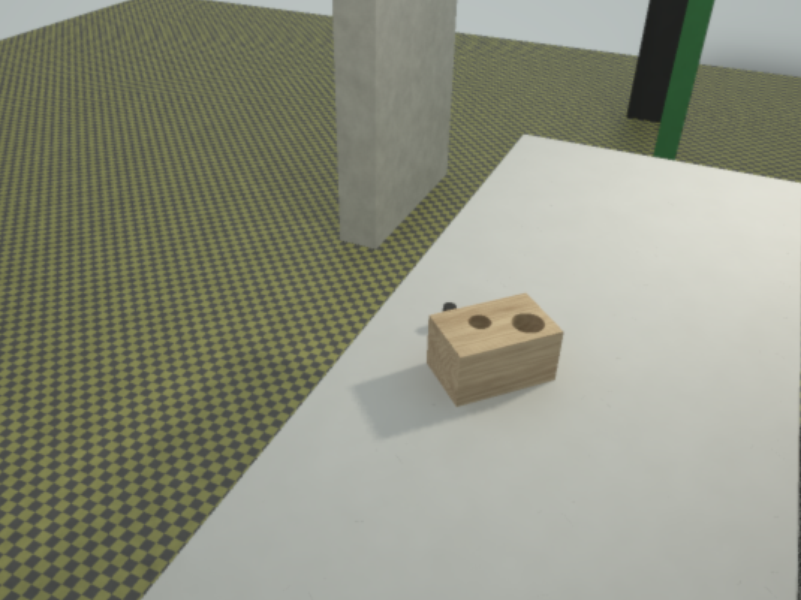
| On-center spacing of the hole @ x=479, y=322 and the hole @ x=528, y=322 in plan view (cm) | 5.7 cm |
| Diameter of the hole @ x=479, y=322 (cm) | 2.8 cm |
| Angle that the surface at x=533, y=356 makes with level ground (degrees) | 90 degrees |
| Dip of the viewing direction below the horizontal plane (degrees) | 35 degrees |
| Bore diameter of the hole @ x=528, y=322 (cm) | 4.0 cm |
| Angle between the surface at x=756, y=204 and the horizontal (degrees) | 0 degrees |
